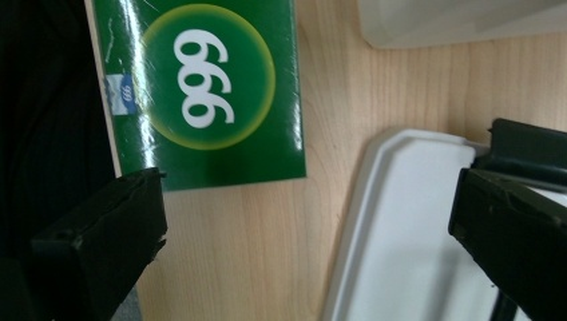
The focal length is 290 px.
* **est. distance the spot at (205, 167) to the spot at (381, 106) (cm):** 12.9
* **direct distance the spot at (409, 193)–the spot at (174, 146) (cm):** 13.5
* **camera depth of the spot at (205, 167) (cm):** 11.7
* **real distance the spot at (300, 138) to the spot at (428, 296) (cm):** 14.7
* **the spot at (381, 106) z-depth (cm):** 19.3
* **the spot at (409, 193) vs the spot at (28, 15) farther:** spot at (28, 15)
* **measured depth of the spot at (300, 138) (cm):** 11.9
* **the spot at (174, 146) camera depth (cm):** 11.6
